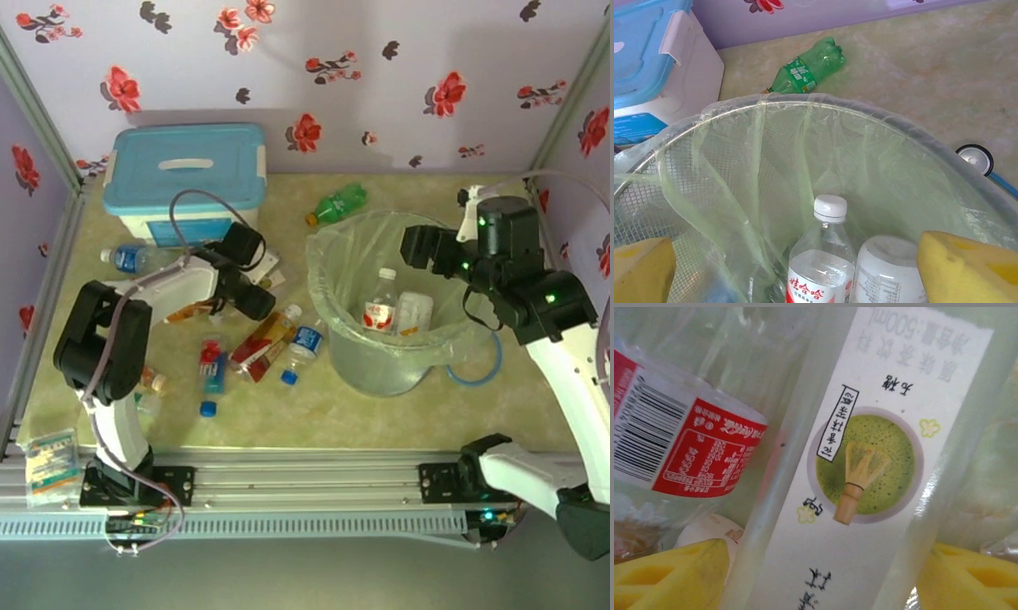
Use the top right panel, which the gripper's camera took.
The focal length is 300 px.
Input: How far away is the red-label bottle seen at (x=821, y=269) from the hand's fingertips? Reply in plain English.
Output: Straight-line range from the fingertips to the red-label bottle seen at (x=821, y=269): 8.0 in.
